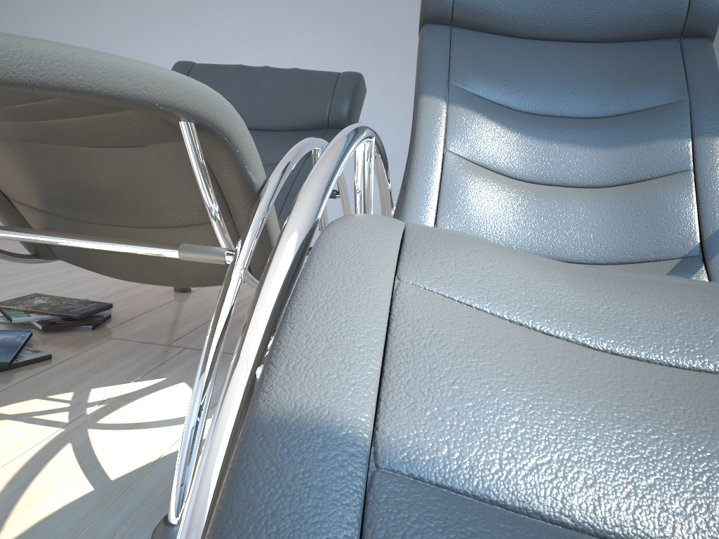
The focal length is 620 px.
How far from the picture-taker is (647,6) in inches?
59.7

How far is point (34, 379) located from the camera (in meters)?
1.58

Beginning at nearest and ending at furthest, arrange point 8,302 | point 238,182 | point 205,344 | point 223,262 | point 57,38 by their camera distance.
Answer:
point 205,344, point 223,262, point 238,182, point 8,302, point 57,38

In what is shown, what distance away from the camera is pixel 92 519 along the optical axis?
39.8 inches

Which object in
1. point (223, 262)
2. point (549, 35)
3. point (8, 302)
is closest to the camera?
point (223, 262)

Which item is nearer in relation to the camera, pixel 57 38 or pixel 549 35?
pixel 549 35

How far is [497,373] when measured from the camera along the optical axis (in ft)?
1.27

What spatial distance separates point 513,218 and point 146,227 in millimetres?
801

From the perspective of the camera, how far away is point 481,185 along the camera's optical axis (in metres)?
1.33

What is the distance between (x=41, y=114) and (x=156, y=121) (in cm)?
19

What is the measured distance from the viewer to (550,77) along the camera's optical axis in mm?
1497

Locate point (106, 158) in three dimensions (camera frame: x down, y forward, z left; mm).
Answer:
(-206, 1162, 472)

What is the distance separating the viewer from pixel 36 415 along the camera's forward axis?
54.3 inches

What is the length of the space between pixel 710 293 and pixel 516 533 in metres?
0.34

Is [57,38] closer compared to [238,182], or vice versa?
[238,182]

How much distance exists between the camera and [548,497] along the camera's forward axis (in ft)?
1.07

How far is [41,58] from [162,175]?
59 centimetres

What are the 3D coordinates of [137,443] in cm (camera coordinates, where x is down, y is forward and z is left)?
(36, 128, 46)

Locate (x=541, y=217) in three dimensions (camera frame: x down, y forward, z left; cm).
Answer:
(-11, 131, -38)

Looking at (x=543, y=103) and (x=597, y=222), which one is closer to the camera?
(x=597, y=222)

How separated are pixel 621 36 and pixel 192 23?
129 inches

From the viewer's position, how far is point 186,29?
4.12 metres
